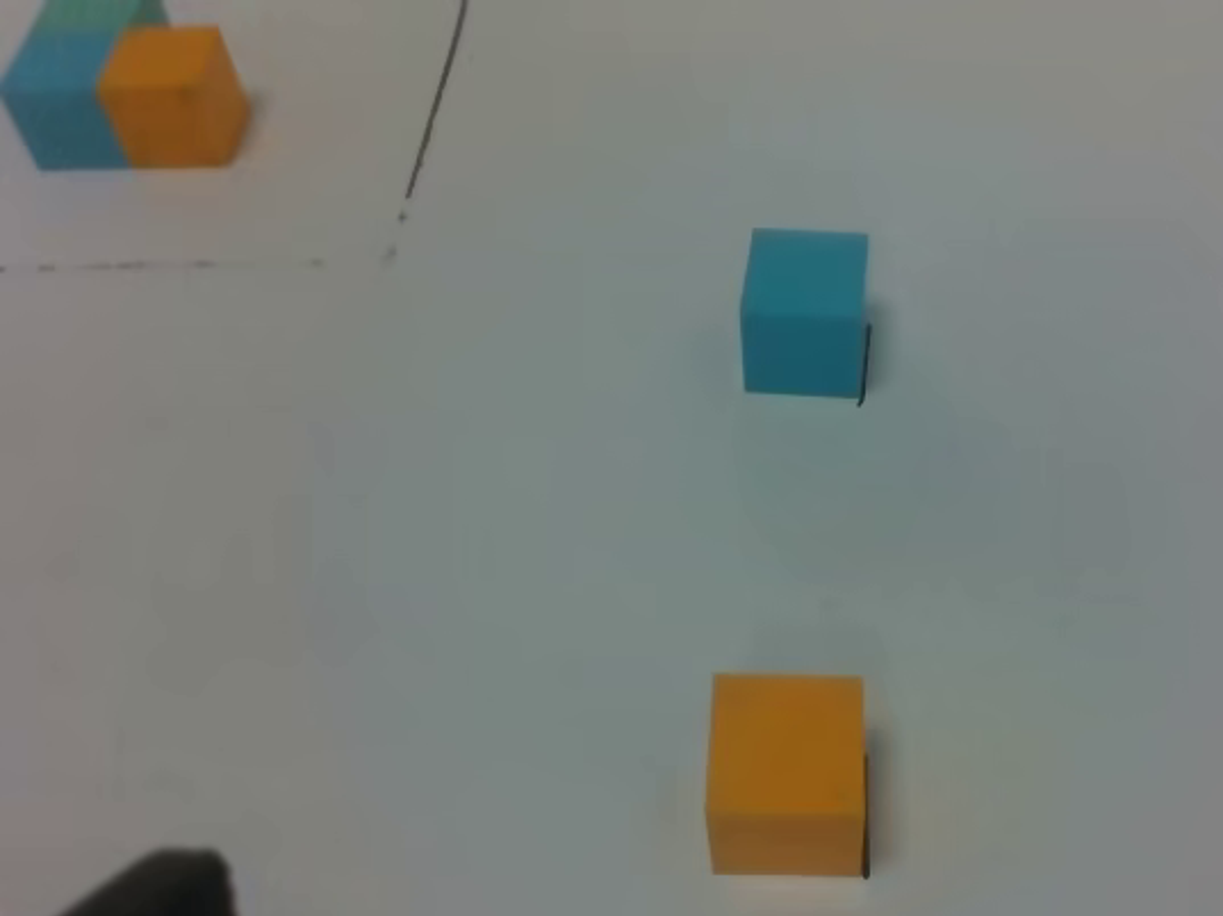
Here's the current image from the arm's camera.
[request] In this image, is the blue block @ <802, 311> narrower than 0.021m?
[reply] No.
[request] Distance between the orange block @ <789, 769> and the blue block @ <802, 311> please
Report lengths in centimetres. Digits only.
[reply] 17.2
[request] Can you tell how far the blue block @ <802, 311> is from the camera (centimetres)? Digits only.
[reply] 46.4
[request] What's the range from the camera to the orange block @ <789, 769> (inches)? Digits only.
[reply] 14.1
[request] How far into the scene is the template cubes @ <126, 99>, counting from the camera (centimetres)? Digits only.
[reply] 55.5
